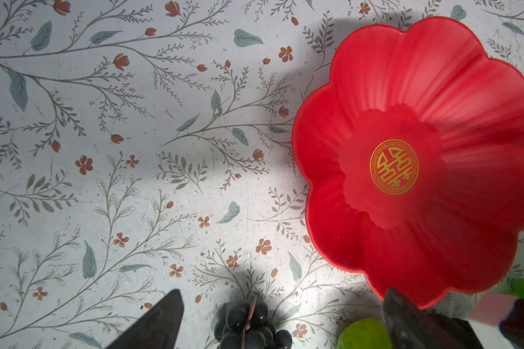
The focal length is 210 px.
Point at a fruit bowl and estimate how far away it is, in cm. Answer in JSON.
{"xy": [421, 162], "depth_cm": 24.1}
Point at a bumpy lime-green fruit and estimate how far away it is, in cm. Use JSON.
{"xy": [364, 347], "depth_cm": 19.0}
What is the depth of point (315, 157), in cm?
20.2
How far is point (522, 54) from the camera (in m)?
0.260
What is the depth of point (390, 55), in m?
0.210
